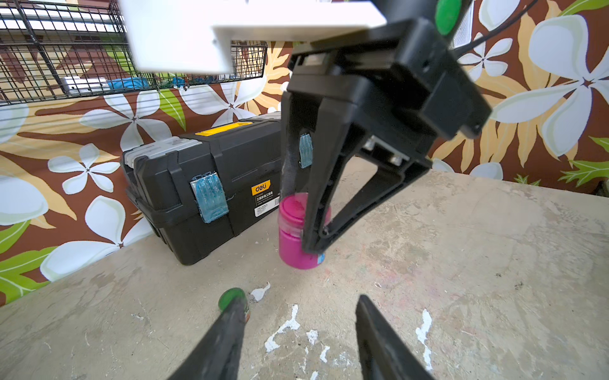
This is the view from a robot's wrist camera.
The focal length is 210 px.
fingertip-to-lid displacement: Left 0.006 metres; up 0.019 metres; forward 0.051 metres
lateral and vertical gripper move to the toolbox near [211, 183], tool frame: Left 0.152 metres; down 0.068 metres
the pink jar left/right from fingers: Left 0.007 metres
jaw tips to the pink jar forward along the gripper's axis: 0.039 metres
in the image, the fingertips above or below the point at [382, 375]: Above
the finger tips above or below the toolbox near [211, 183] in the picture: Below
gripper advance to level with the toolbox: 0.258 metres
